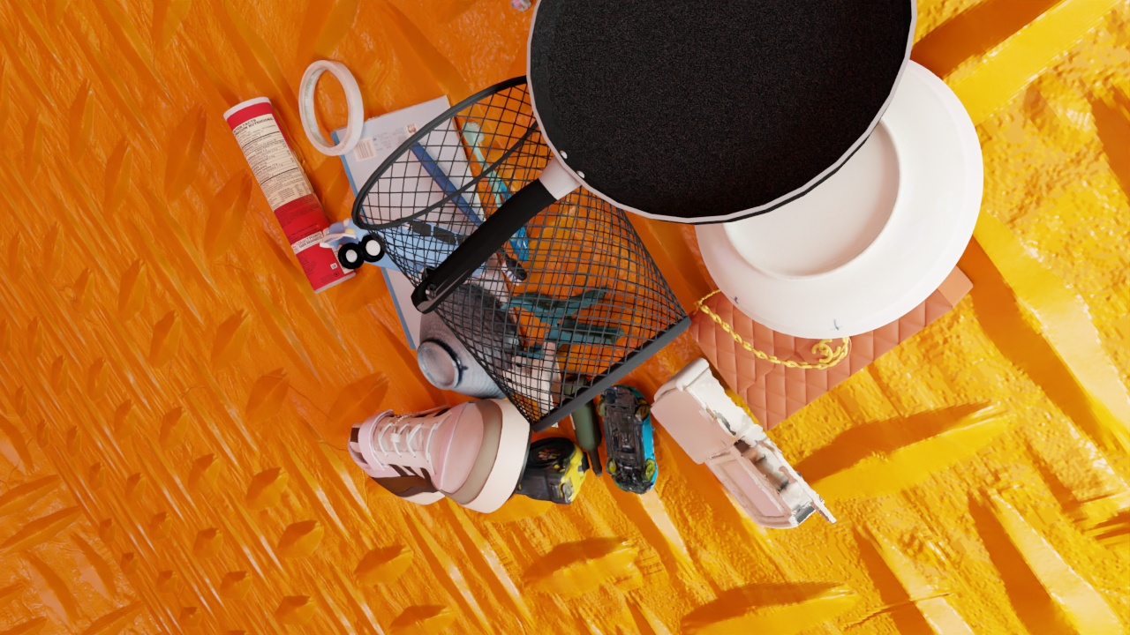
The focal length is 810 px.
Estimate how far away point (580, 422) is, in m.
0.761
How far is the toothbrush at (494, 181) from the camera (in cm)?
73.0
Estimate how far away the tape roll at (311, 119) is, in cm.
81.7
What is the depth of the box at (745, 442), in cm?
59.6
